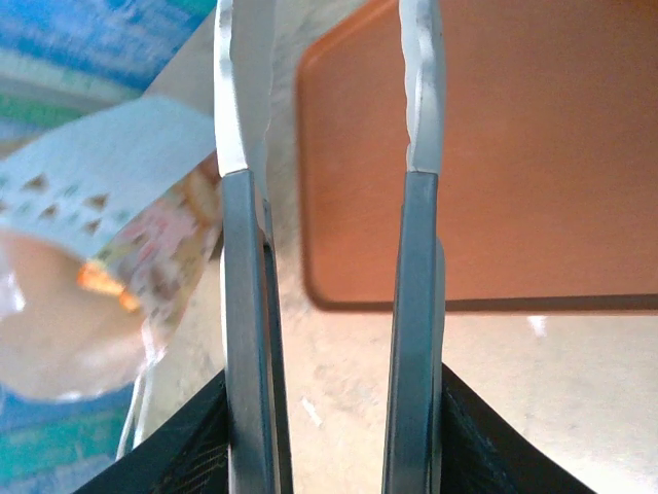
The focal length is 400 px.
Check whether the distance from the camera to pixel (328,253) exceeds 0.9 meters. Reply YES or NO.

NO

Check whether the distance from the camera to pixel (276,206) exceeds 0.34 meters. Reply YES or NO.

YES

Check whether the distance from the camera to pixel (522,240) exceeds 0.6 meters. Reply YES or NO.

NO

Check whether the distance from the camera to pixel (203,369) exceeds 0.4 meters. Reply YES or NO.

YES

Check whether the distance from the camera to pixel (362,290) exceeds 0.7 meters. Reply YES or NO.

NO

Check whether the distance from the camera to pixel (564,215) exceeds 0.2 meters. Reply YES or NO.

YES

